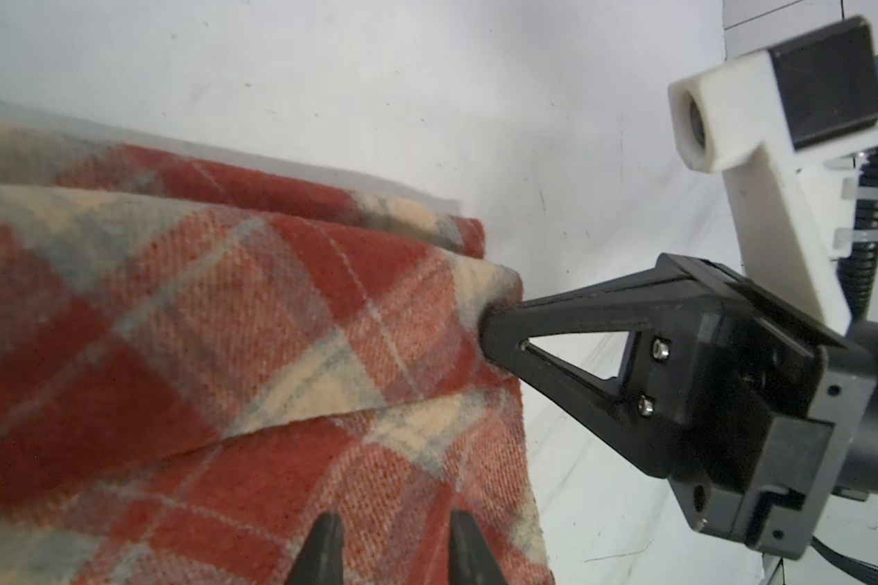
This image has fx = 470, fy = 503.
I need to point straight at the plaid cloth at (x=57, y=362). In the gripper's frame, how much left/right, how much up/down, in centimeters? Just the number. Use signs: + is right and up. -6.9, 2.5
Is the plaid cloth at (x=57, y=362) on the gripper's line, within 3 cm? No
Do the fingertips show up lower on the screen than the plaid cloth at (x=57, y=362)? Yes
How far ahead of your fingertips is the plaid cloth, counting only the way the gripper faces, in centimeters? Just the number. 1.9
